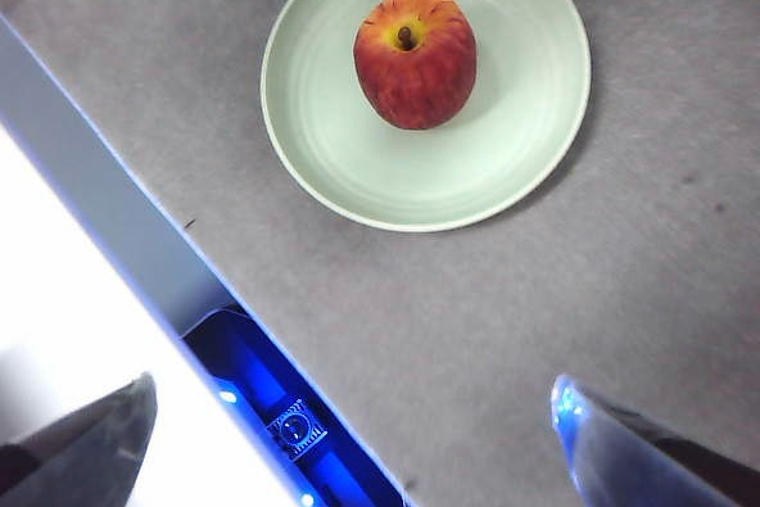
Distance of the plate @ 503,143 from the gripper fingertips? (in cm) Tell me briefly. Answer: It measures 27.4 centimeters.
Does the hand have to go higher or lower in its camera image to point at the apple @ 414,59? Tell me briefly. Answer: Go up to aim at the apple @ 414,59.
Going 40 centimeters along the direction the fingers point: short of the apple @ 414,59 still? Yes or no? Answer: no
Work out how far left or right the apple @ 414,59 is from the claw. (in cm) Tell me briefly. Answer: Close to 3.0 centimeters right.
